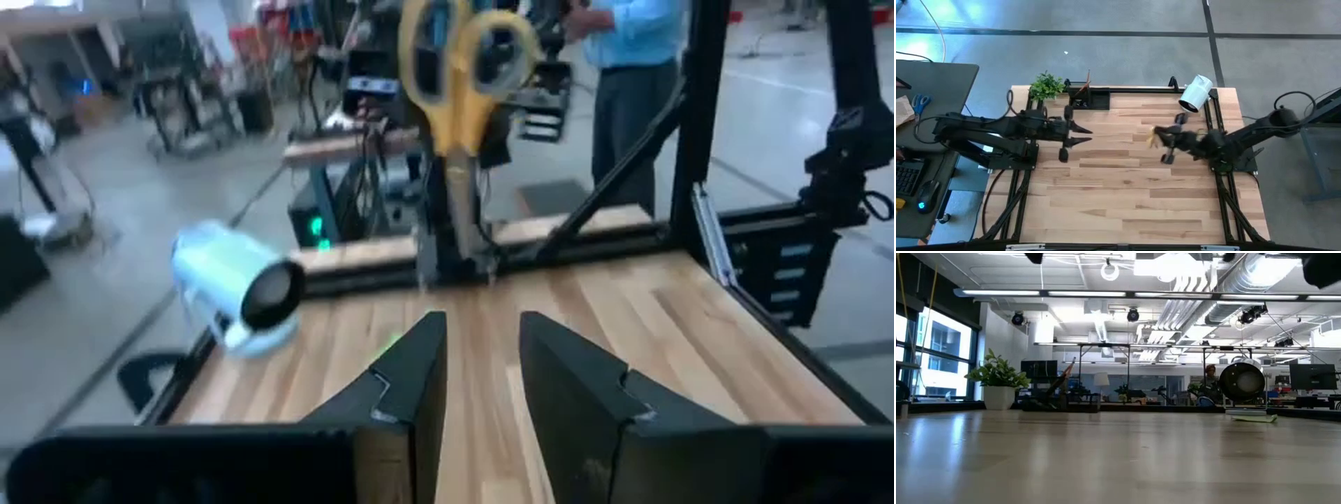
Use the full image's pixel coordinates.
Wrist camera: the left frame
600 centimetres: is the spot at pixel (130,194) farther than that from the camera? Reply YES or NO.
NO
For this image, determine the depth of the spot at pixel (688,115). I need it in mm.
609 millimetres
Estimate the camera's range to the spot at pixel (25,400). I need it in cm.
200.4 centimetres
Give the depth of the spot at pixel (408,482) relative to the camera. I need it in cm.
5.6 centimetres
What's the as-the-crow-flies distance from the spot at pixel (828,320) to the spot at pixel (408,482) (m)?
2.233 metres
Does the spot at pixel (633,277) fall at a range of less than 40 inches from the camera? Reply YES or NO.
YES
